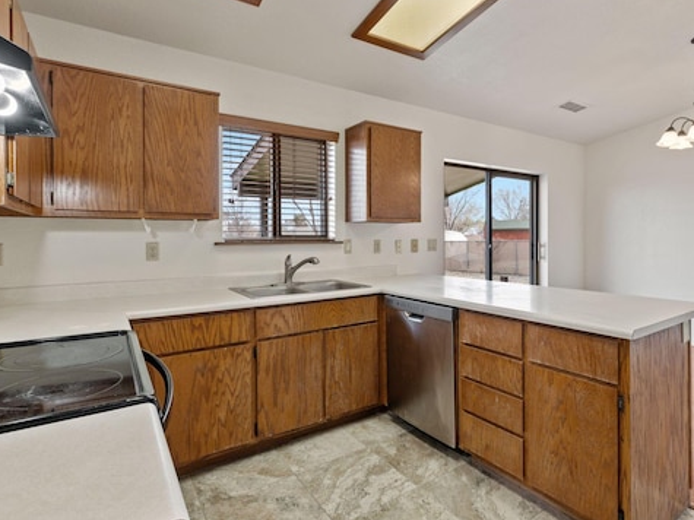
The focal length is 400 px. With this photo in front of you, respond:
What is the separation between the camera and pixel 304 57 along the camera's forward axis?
2.76 meters

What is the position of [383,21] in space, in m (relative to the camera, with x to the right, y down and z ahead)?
(0.24, -1.53, 2.54)

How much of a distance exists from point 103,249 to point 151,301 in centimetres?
50

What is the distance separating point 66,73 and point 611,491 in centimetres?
302

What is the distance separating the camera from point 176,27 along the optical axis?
2.39 m

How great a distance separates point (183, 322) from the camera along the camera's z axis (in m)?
2.08

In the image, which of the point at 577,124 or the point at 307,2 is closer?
the point at 307,2

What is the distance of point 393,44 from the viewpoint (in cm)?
269

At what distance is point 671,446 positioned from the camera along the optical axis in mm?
1616

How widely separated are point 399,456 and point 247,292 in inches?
52.2

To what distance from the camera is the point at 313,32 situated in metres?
2.51

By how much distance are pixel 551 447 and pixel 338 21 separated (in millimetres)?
2532

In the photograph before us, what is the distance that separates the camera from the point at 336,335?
8.30 feet

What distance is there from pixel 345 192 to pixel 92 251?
1708 millimetres

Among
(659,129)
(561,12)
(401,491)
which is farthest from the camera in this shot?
(659,129)

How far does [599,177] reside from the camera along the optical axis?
493 centimetres

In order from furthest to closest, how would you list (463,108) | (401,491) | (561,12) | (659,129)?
(659,129)
(463,108)
(561,12)
(401,491)

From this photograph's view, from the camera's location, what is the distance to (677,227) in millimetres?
4272

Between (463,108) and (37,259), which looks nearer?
(37,259)

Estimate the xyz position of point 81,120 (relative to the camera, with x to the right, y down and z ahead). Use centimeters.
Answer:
(-131, -69, 210)

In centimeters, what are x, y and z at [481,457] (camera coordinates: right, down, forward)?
(70, 101, 205)

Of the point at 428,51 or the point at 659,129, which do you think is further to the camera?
the point at 659,129

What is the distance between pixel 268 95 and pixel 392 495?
8.54ft
